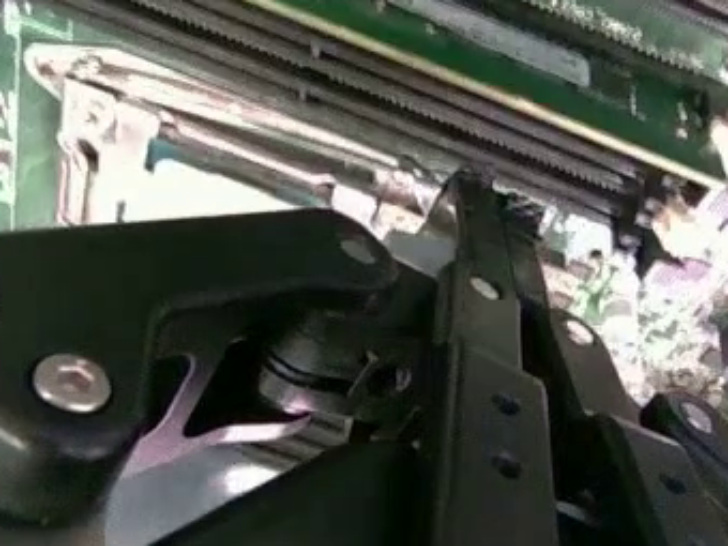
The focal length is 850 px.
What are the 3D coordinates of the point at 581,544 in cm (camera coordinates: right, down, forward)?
(2.3, 2.8, 8.7)

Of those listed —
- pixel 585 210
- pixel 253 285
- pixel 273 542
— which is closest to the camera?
pixel 273 542

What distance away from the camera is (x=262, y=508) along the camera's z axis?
0.074m

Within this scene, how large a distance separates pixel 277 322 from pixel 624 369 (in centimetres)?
13.4

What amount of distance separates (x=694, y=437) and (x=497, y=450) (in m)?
0.043

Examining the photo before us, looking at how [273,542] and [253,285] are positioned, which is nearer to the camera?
[273,542]

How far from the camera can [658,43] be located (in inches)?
6.14

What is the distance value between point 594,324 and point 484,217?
2.78 inches

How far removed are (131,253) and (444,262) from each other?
0.053 m

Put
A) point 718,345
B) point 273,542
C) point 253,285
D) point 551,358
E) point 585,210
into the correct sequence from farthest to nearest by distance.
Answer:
point 718,345 > point 585,210 > point 551,358 > point 253,285 > point 273,542

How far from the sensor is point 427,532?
0.230ft

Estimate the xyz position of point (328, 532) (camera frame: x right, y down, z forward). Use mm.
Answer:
(-3, 23, 74)

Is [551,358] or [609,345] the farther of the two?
[609,345]

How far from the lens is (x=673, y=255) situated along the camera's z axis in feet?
0.552

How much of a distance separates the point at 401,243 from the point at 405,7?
0.040 meters

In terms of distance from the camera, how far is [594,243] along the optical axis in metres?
0.189

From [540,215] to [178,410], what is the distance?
4.18 inches

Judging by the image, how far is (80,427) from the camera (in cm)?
6.9

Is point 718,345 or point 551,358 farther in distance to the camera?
point 718,345

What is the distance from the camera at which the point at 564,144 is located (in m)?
0.167

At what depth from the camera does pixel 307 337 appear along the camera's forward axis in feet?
0.345

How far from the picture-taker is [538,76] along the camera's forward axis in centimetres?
13.9

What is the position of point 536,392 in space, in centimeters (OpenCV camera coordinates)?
(2.0, 1.4, 9.5)
